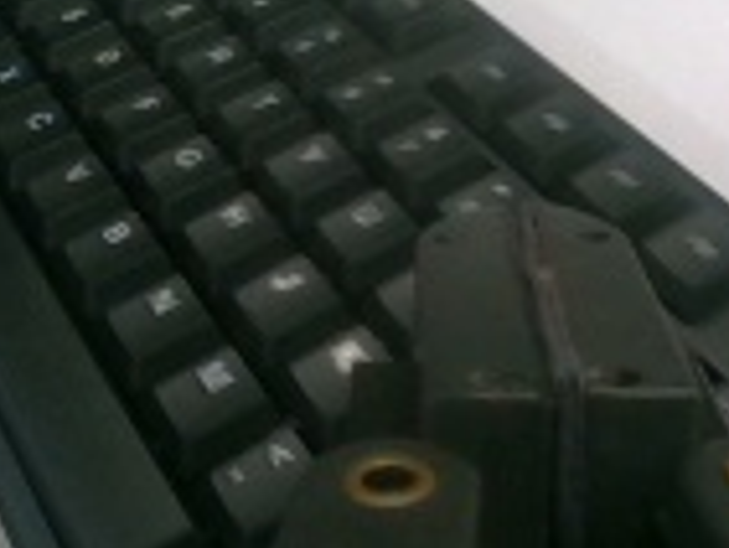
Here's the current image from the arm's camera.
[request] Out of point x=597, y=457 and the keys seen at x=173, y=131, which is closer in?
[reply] point x=597, y=457
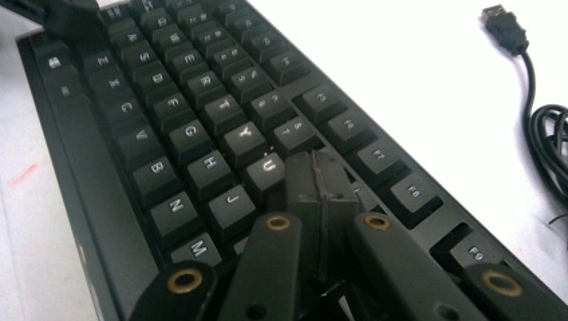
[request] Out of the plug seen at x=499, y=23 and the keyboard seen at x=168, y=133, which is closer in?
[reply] keyboard
